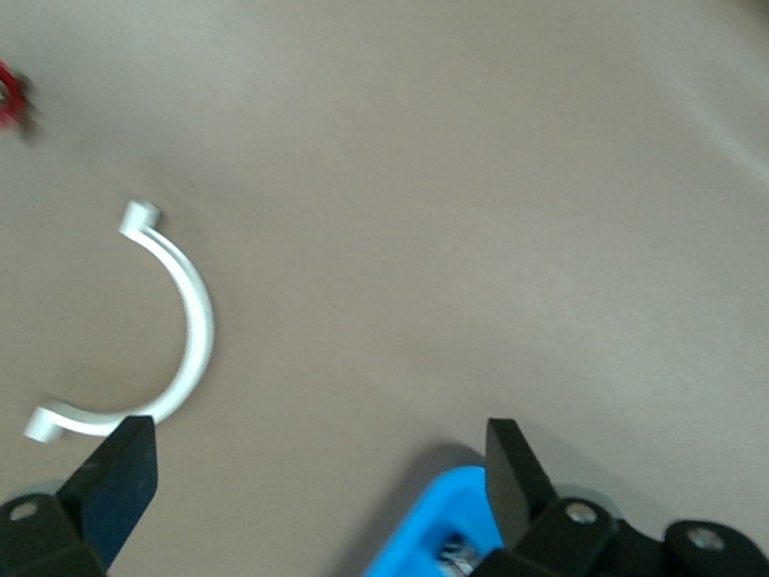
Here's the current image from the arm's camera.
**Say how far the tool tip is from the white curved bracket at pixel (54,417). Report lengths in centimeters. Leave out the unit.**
34.4

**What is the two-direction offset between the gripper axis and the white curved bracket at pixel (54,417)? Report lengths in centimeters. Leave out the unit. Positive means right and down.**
-21.8, 9.7

